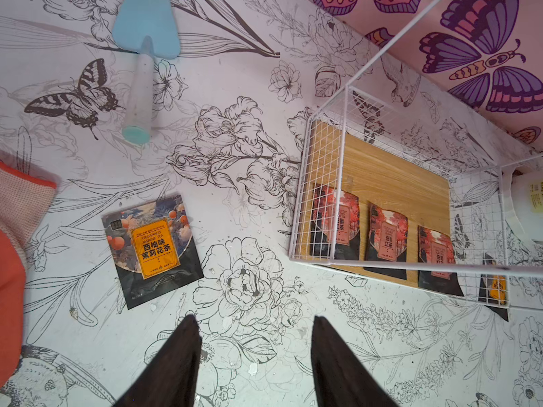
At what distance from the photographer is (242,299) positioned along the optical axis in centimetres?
26.6

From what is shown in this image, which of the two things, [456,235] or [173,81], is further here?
[456,235]

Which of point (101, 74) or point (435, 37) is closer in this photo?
point (101, 74)

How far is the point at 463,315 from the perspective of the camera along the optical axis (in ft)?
1.338

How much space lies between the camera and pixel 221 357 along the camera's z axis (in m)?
0.247

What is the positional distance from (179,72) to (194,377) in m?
0.302

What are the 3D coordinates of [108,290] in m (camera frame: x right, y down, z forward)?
(-0.160, 0.080, 0.215)

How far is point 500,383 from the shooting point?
415 millimetres

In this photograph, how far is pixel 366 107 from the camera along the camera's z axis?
1.314 ft

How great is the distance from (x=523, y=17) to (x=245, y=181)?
507 millimetres

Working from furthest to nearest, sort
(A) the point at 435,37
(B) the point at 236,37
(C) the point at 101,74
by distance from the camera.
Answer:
(A) the point at 435,37 → (B) the point at 236,37 → (C) the point at 101,74

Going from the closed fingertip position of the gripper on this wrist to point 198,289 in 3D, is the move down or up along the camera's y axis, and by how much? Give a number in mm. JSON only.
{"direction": "down", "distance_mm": 39}

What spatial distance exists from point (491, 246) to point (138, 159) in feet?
2.056

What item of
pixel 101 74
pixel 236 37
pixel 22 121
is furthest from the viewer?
pixel 236 37

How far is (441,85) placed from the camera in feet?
1.678

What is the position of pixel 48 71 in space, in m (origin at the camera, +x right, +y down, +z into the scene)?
(-0.233, -0.129, 0.221)

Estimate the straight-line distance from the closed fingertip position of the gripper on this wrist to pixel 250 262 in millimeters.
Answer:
183

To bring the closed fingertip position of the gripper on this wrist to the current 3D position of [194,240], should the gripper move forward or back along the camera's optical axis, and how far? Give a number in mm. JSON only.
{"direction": "forward", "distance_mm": 160}

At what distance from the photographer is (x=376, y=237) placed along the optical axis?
33.8cm

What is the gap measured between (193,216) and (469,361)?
488 millimetres

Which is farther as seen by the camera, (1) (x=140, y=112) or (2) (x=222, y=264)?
(2) (x=222, y=264)

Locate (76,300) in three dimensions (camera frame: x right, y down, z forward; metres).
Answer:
(-0.183, 0.085, 0.204)

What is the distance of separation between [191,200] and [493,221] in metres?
0.587

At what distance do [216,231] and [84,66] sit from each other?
0.224 metres

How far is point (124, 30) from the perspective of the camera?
250mm

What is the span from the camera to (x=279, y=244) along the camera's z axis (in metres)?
0.295

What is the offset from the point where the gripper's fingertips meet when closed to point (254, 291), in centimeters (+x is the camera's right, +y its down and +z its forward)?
(-1.6, 4.9, 17.7)
